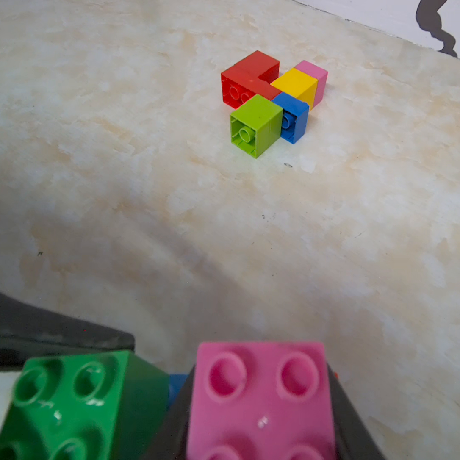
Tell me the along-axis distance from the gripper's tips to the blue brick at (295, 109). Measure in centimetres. 21 cm.
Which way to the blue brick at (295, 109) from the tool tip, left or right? My answer: right.
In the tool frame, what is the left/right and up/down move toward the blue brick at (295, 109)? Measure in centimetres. The gripper should go 3 cm to the right and 5 cm up.
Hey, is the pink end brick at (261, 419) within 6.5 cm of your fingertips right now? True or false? true
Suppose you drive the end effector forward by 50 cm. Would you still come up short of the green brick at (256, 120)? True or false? false
